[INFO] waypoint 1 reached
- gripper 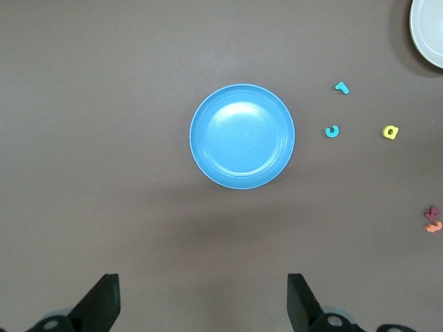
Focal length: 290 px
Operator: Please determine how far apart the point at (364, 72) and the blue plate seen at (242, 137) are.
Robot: Roughly 26.0cm
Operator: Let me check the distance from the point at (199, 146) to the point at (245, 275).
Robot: Roughly 29.7cm
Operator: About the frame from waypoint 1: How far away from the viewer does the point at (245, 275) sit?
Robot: Roughly 60.4cm
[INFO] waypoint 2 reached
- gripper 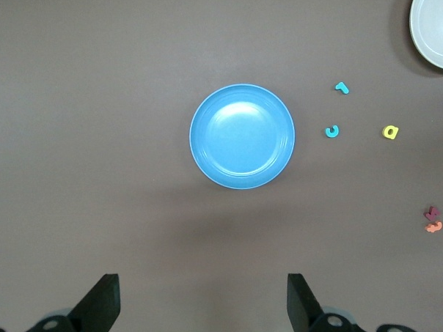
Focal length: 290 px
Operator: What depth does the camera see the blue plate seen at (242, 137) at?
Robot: Roughly 55.0cm
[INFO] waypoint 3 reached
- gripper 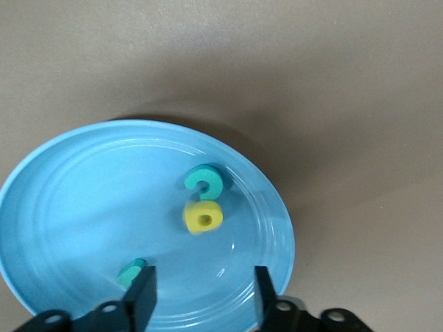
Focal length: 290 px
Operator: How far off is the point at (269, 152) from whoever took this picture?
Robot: Roughly 19.1cm
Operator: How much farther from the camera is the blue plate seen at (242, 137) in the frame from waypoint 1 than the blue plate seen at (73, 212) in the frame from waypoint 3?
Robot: 35.8cm
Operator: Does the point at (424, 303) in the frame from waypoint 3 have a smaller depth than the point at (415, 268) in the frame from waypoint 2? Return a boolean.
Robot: True
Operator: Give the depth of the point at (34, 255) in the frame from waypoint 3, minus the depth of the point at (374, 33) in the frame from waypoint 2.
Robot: -33.1cm
